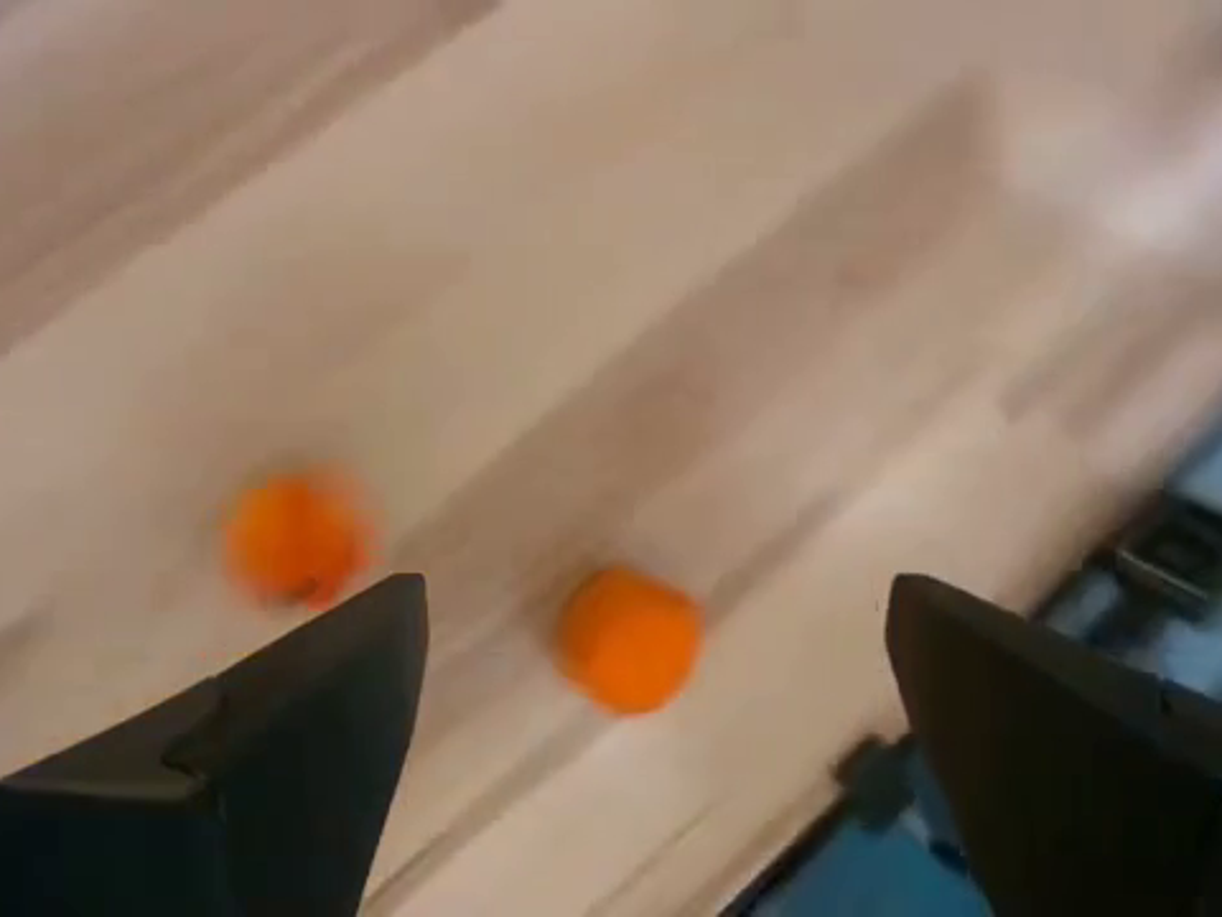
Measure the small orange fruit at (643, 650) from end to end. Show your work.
Physical span ≈ 3.9 cm
Opposite edges: (565, 611), (688, 673)
Apparent span = √((688 - 565)² + (673 - 611)²) = 138 px
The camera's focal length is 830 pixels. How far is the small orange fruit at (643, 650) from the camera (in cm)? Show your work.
Distance from the camera = focal length · physical span / apparent span = 830 · 3.9 / 138 = 23.5 cm
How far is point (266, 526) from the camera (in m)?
0.174
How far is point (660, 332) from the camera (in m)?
0.229
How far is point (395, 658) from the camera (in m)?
0.091
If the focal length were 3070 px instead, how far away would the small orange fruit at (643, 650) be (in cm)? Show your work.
Distance from the camera = focal length · physical span / apparent span = 3070 · 3.9 / 138 = 86.8 cm
